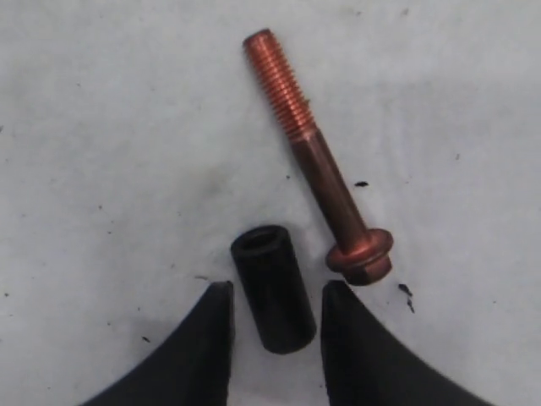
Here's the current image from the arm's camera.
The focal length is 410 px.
What distance separates the black sleeve at pixel (272,290) from the camera? Roughly is fine.
5 inches.
Given point (198,156) and point (337,313), return the one farther from the camera.
Point (198,156).
Which is more close to camera, point (170,353) or point (291,381)?
Point (170,353).
Quick check: how far is the black sleeve at pixel (272,290) from point (170,353)? Roughly is fine.
2 inches.
